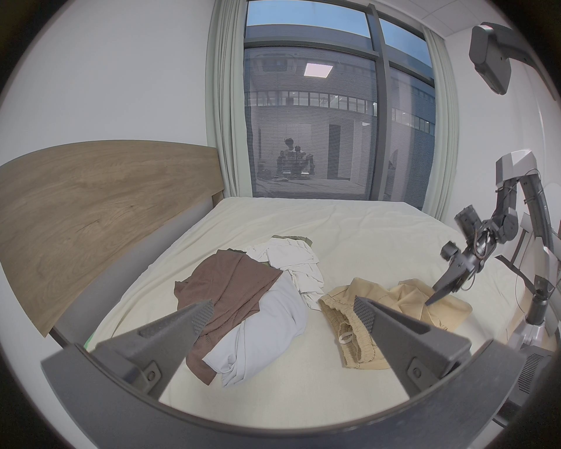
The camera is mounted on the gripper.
Taking 20 centimeters as the threshold, is the spot at [235, 302] beyond it from the camera?
Yes.
Please estimate how far the spot at [164, 108] lies from the spot at [206, 219]. Answer in cm. A rough figure will do.
71 centimeters.
which is nearer, the spot at [173, 216] or the spot at [206, 219]
The spot at [173, 216].
So how far away from us is the spot at [164, 108] in this picture in cm? A rough figure will do.
57 centimeters.
How far into the scene is the spot at [380, 150], counting from the camera in cm? A rough figure will do.
129 centimeters.
